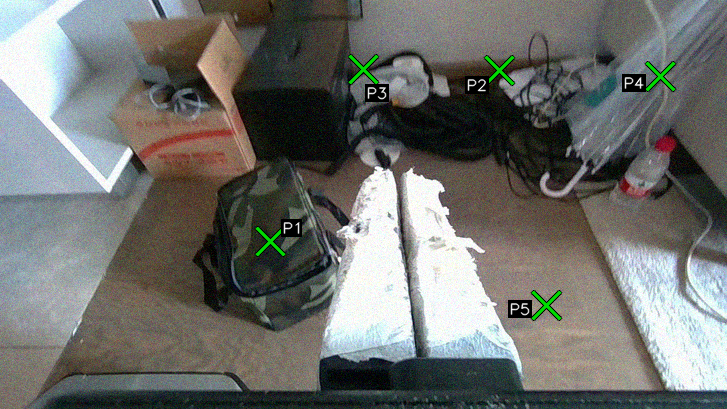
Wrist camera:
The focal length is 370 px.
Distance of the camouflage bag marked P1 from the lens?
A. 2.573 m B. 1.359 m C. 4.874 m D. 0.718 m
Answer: D
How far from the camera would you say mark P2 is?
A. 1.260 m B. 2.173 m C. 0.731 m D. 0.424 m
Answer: A
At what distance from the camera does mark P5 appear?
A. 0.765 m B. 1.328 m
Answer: A
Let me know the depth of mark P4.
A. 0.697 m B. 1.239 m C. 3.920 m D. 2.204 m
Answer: A
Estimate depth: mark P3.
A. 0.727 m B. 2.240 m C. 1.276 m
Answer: C
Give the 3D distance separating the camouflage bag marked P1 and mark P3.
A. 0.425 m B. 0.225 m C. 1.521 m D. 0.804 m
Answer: D
